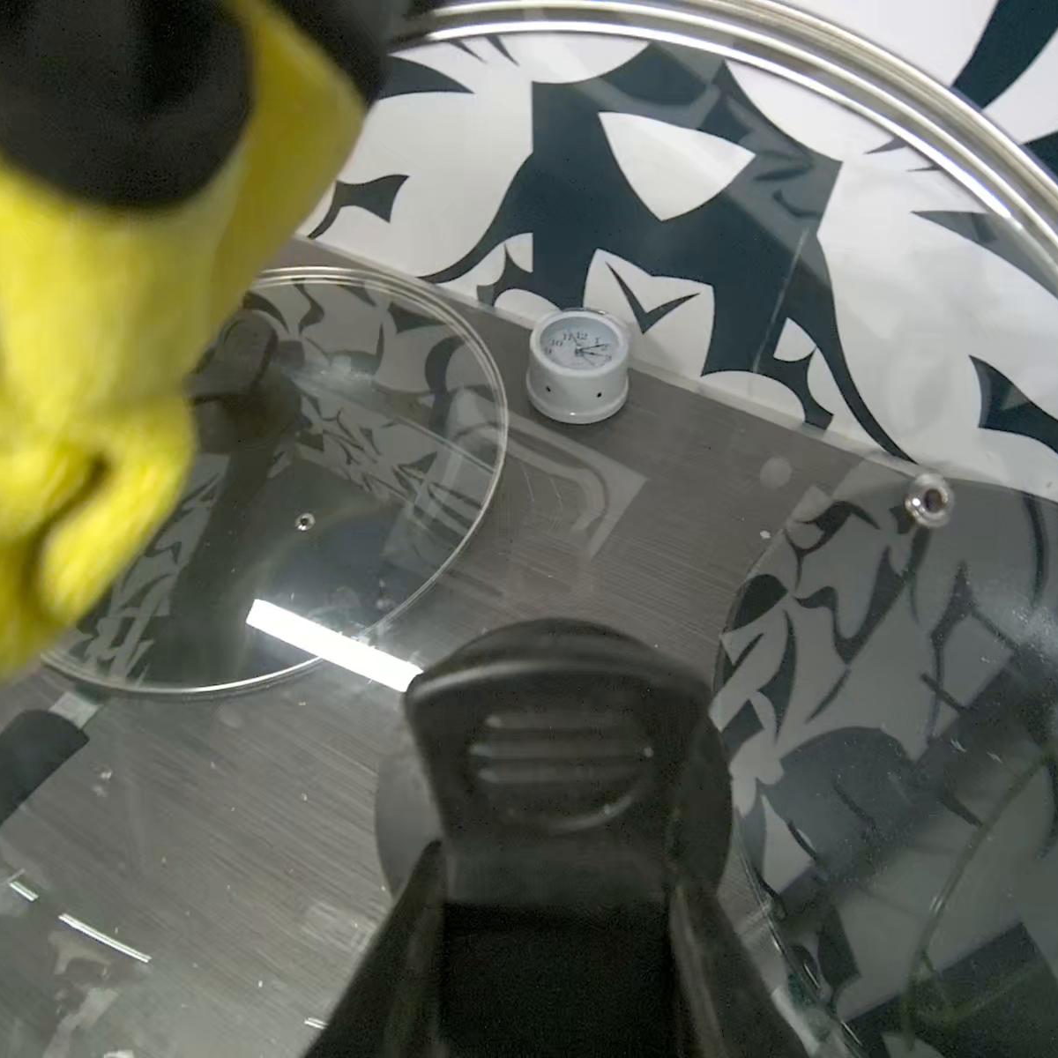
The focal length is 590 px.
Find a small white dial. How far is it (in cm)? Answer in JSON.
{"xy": [578, 343], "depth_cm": 48.4}
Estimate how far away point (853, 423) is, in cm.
49.8
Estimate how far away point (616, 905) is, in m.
0.073
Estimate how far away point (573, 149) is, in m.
0.455
